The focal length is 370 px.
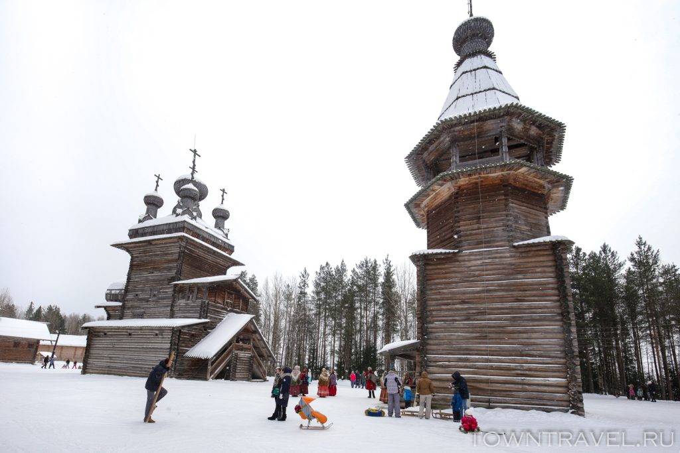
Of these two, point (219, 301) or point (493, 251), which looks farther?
point (219, 301)

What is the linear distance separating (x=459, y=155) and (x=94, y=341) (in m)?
27.6

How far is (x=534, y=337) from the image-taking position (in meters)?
13.0

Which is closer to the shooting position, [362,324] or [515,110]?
[515,110]

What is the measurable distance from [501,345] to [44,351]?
7937cm

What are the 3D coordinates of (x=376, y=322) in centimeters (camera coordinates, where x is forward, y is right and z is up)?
(4409, 431, -1146)

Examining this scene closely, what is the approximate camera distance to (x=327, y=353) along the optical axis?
49.5 m

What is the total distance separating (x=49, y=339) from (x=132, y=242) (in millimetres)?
26792

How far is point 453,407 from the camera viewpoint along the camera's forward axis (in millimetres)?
11031

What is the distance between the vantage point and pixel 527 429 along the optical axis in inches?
388

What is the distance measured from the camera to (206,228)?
31031 millimetres

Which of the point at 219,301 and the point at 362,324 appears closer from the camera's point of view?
the point at 219,301

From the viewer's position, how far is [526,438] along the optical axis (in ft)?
28.3

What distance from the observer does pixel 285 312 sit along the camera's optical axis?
51.8 m

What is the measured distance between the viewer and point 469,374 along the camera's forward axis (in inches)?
528

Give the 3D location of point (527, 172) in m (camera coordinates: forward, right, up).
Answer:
(14.70, 7.44, 2.16)

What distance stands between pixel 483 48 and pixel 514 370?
1623 centimetres

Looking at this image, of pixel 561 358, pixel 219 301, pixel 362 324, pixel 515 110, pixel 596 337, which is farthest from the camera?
pixel 362 324

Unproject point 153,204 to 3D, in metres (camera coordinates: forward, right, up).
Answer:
(34.19, -17.19, 2.02)

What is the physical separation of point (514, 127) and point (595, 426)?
1103 cm

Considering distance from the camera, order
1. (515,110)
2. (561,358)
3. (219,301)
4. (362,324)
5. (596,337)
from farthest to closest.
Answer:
(362,324) > (596,337) > (219,301) > (515,110) > (561,358)

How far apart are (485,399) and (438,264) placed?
16.8 ft

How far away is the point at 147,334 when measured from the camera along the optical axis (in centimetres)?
2431
